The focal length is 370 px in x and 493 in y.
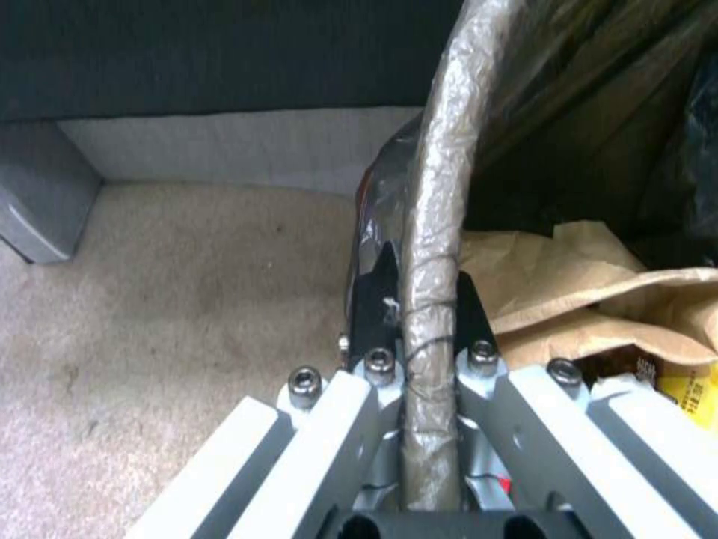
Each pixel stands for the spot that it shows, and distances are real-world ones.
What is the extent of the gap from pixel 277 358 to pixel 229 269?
0.127 m

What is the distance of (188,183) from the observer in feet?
1.876

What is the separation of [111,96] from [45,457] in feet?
1.126

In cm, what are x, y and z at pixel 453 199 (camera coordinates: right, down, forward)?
(2.6, -1.5, 10.1)

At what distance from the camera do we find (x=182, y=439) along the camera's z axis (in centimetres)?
40.9

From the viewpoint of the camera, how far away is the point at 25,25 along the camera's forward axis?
0.219 meters

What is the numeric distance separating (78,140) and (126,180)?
0.072 meters

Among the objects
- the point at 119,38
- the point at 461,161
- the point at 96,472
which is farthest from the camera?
the point at 96,472

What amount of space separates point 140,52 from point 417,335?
23.6 centimetres

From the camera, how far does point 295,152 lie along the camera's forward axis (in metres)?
0.494

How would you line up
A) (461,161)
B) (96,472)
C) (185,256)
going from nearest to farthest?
(461,161)
(96,472)
(185,256)

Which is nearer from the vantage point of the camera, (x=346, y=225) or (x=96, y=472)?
(x=96, y=472)

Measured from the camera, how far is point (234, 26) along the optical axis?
0.223 metres

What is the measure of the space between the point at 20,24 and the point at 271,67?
0.149m

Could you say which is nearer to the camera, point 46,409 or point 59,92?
point 59,92

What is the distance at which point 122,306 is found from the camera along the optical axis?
0.485 m

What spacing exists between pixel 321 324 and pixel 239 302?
0.112 meters

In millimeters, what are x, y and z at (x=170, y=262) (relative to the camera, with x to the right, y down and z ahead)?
(-264, -11, 510)

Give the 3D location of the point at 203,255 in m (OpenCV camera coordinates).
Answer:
(-0.218, -0.018, 0.512)

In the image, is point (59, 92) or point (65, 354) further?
point (65, 354)

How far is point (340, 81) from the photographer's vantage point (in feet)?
0.827

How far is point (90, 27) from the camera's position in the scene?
0.220 metres

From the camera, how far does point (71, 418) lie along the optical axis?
0.423 meters
